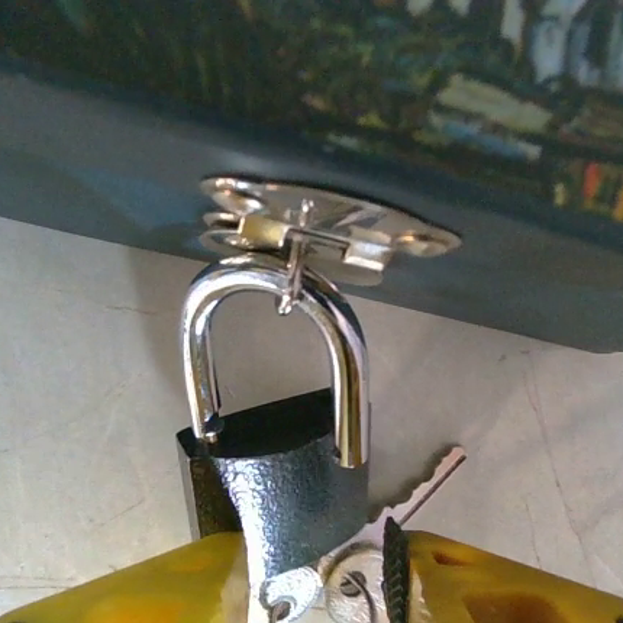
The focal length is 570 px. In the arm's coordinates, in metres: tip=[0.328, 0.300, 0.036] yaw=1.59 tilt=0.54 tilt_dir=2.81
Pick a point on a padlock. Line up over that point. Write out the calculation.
Padlock: at (281, 486)
Where the gripper would land: (317, 560)
Gap right in the image ~ -0.007 m
Gap up in the image ~ 0.014 m
Image right, in the arm's axes = (cos(yaw), sin(yaw)) = (cos(1.59), sin(1.59)) = (-0.019, 1.000)
Image up, in the arm's axes = (-sin(yaw), cos(yaw)) = (-1.000, -0.019)
Move = gap right * image right + gap up * image up = -0.007 * (-0.019, 1.000) + 0.014 * (-1.000, -0.019) = (-0.014, -0.007) m
New position = tip + move = (0.328, 0.300) + (-0.014, -0.007) = (0.314, 0.293) m
Length of the move = sqrt((-0.014)**2 + (-0.007)**2) = 0.016 m
Lined up before the move (within 0.02 m)? 0.016 < 0.02, so yes
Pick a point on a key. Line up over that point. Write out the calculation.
Key: at (306, 587)
Where the gripper would land: (317, 560)
Gap right in the image ~ 0.001 m
Gap up in the image ~ -0.010 m
Image right, in the arm's axes = (cos(yaw), sin(yaw)) = (cos(1.59), sin(1.59)) = (-0.019, 1.000)
Image up, in the arm's axes = (-sin(yaw), cos(yaw)) = (-1.000, -0.019)
Move = gap right * image right + gap up * image up = 0.001 * (-0.019, 1.000) + (-0.010) * (-1.000, -0.019) = (0.010, 0.001) m
New position = tip + move = (0.328, 0.300) + (0.010, 0.001) = (0.338, 0.301) m
Length of the move = sqrt(0.010**2 + 0.001**2) = 0.010 m
Lined up before the move (within 0.02 m)? 0.010 < 0.02, so yes
